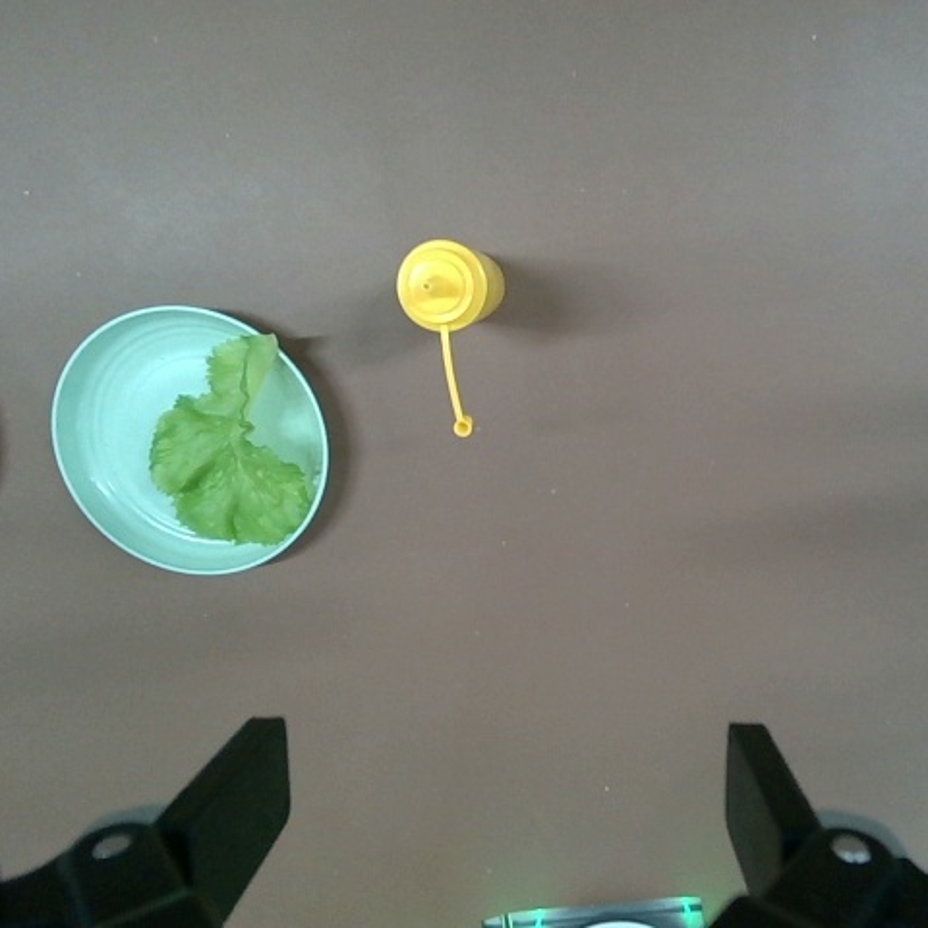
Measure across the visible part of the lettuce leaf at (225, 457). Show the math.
True span ~ 12.6 cm
Opposite edges: (207, 377), (246, 543)
Span in pixels = sqrt((246 - 207)**2 + (543 - 377)**2) = 171 px
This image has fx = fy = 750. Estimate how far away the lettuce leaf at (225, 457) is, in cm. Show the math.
Depth = focal length * true span / span in pixels = 750 * 12.6 / 171 = 55.3 cm
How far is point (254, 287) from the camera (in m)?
0.532
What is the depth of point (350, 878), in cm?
65.8
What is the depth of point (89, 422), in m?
0.546
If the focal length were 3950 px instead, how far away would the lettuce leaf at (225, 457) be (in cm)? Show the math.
Depth = focal length * true span / span in pixels = 3950 * 12.6 / 171 = 291.1 cm
